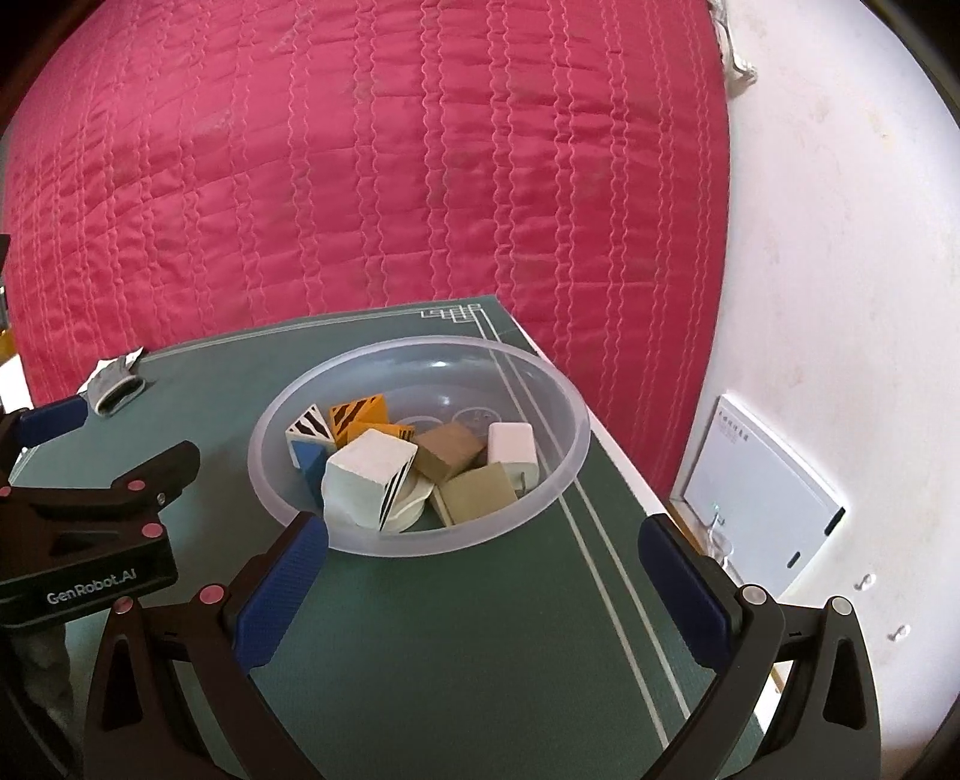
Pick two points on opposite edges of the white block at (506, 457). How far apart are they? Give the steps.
True span ≈ 2.8 cm
Edge pixels: (487, 457), (536, 457)
Span in pixels = 536 − 487 = 49 px
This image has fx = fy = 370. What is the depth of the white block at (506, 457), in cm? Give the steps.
Distance = focal length × true span ÷ span in pixels = 370 × 2.8 ÷ 49 = 21.1 cm
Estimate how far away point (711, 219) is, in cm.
54.1
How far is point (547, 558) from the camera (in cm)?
17.8
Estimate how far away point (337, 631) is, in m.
0.140
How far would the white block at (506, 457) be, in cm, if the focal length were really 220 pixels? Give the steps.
Distance = focal length × true span ÷ span in pixels = 220 × 2.8 ÷ 49 = 12.6 cm
